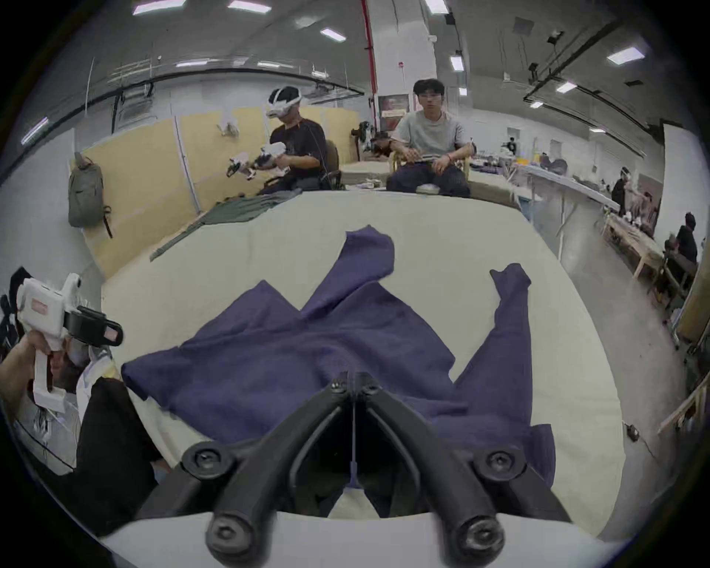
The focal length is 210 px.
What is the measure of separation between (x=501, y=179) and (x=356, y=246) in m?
2.061

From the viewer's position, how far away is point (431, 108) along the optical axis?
100.8 centimetres

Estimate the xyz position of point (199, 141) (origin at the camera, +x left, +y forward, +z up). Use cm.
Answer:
(133.3, 118.8, 122.6)

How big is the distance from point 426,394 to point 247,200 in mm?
1364

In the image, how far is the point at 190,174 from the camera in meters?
1.233

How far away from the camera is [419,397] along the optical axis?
0.228m

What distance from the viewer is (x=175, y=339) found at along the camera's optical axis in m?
0.321

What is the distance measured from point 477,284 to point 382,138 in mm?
3151

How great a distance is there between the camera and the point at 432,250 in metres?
0.492

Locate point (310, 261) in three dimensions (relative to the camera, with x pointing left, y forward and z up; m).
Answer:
(0.108, 0.498, 0.056)

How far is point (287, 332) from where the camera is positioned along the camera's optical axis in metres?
0.322

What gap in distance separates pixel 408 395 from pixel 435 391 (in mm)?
35

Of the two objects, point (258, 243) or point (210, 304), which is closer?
point (210, 304)

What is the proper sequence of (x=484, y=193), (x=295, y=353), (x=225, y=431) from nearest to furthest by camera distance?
(x=225, y=431) → (x=295, y=353) → (x=484, y=193)

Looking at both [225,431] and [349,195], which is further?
[349,195]

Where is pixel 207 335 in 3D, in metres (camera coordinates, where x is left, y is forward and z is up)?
(0.266, 0.313, -0.093)

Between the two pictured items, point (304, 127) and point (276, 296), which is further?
point (304, 127)

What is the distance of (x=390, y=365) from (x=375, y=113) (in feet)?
13.690

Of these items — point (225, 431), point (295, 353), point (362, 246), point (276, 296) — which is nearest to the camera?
point (225, 431)

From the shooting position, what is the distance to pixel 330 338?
30.5cm

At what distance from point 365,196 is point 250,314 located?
775mm

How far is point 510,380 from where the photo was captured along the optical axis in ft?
0.712

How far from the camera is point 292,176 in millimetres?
1295
